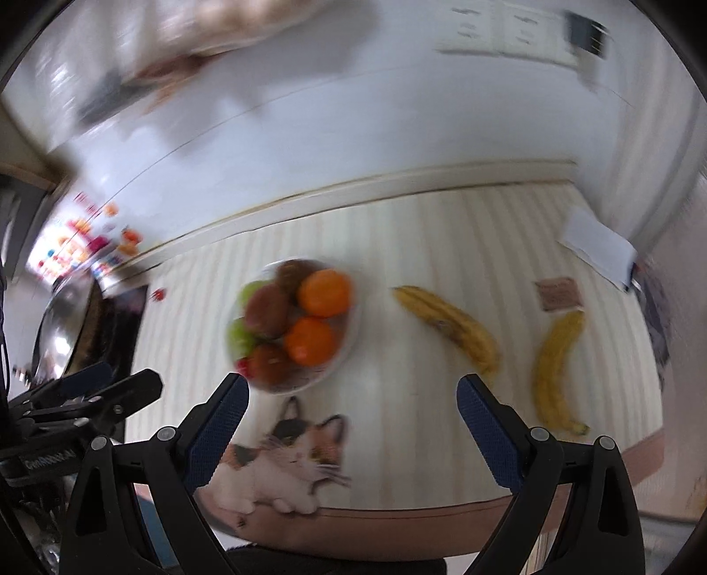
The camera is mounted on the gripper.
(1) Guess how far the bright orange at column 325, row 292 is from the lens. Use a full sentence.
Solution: The distance from the camera to the bright orange at column 325, row 292 comes out to 31.7 cm.
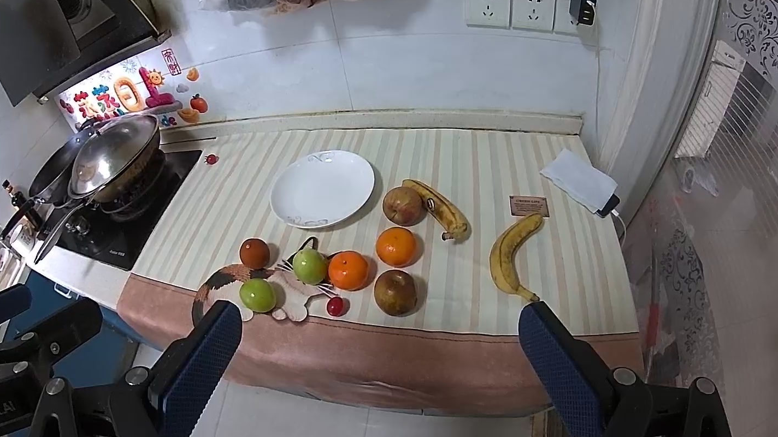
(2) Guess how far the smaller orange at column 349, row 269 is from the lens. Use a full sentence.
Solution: The distance from the camera to the smaller orange at column 349, row 269 comes out to 49.9 cm.
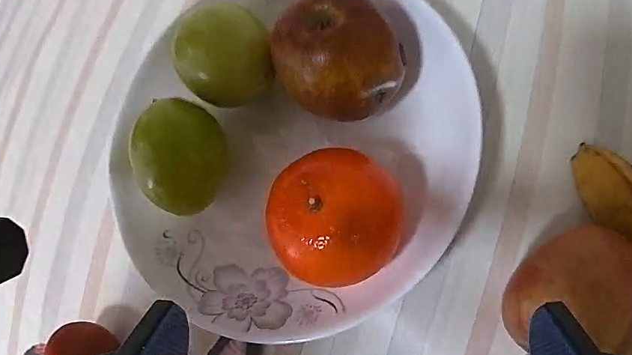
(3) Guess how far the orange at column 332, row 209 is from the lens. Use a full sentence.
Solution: The distance from the camera to the orange at column 332, row 209 comes out to 18.7 cm.
